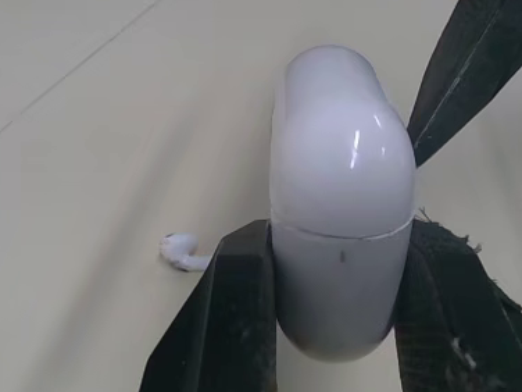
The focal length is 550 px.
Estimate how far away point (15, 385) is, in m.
0.20
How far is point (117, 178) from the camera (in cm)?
29.2
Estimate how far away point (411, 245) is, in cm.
8.0
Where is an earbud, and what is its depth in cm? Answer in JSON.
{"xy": [178, 255], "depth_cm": 24.1}
